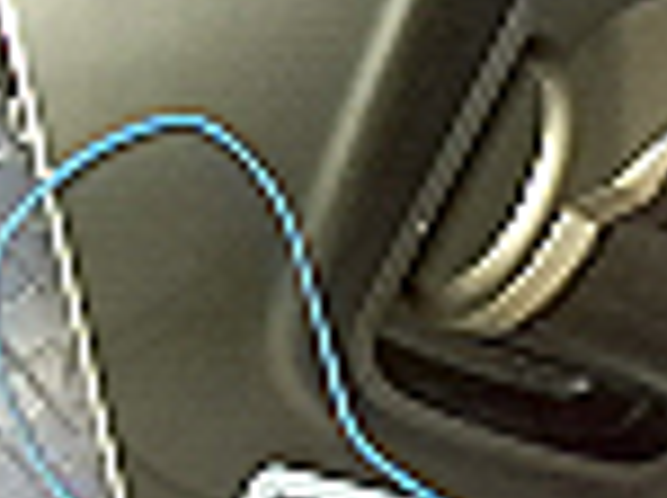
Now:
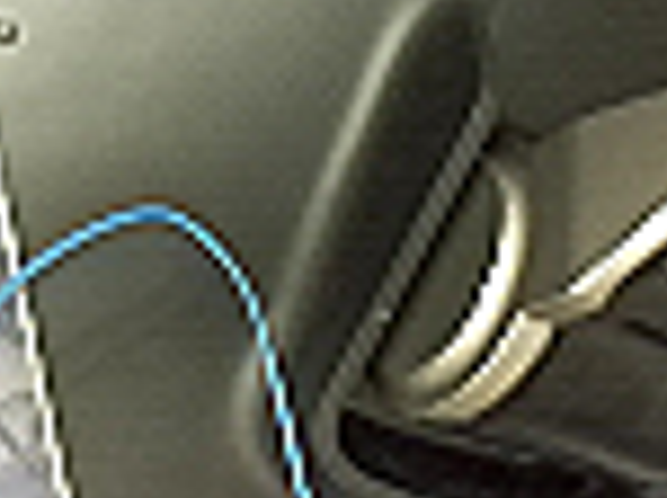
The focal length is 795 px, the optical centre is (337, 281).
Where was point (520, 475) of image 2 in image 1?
[562, 400]
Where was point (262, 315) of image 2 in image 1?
[297, 230]
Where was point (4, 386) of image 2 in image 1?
[39, 334]
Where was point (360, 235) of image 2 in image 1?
[395, 147]
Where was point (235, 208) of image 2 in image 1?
[267, 119]
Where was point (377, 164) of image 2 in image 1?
[413, 73]
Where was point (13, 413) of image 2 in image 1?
[46, 360]
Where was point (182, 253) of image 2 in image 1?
[216, 163]
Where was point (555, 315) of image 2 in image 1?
[601, 212]
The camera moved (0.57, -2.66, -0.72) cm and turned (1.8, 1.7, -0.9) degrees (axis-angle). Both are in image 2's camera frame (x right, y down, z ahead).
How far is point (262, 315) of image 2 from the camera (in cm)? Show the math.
In image 1: (297, 230)
Lens distortion: small
With the camera's turn undone = (297, 230) rotated by (-1.8, -1.7, 0.9) degrees = (274, 254)
Parallax in y = 254 - 315 = -61 px
Pixels from centre = 254 - 281 = -27 px
Depth = (focal length * move down - pixels from centre * move ahead) / parallax = (795 * (-2.66) - (-27) * (-0.72)) / (-61) = (-2114.7 - 19.44) / (-61) = -2134.14 / (-61) = 35.0 cm
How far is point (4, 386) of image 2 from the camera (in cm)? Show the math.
In image 1: (39, 334)
Lens distortion: small
With the camera's turn undone = (39, 334) rotated by (-1.8, -1.7, 0.9) degrees = (10, 355)
Parallax in y = 355 - 386 = -31 px
Pixels from centre = 355 - 281 = 74 px
Depth = (focal length * move down - pixels from centre * move ahead) / parallax = (795 * (-2.66) - 74 * (-0.72)) / (-31) = (-2114.7 - (-53.28)) / (-31) = -2061.42 / (-31) = 66.5 cm
